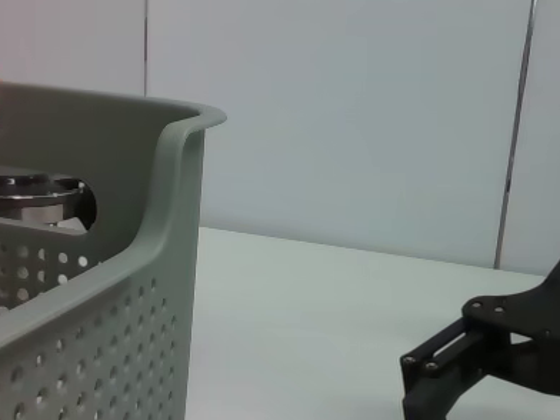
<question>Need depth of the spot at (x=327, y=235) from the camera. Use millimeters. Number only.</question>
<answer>899</answer>
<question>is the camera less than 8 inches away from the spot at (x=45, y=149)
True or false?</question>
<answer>False</answer>
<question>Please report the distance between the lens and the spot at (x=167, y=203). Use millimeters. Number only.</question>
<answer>285</answer>
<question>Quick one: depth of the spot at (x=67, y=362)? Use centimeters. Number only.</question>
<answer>24.2</answer>
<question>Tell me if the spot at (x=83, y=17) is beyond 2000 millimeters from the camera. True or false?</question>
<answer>False</answer>
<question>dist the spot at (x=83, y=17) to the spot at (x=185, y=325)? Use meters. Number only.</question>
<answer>0.652</answer>
